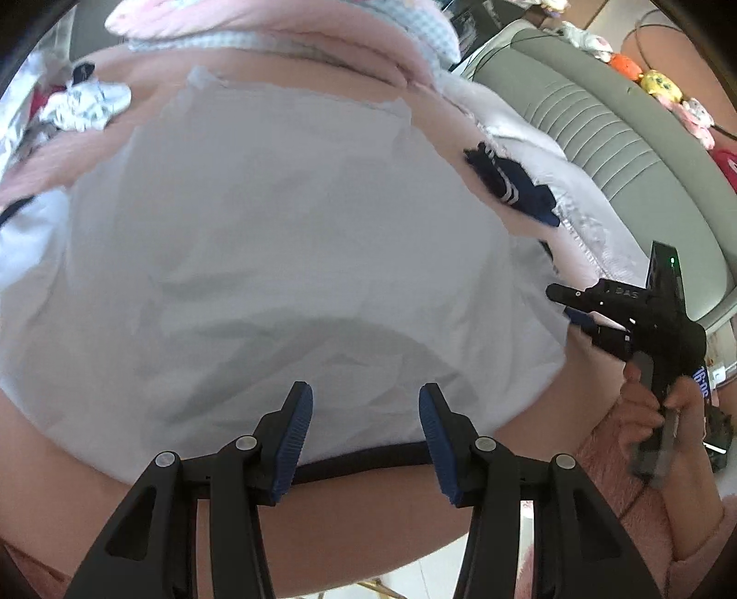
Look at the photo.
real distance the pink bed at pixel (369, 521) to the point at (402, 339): 11 cm
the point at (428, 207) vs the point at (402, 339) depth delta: 8 cm
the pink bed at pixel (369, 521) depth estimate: 11 cm
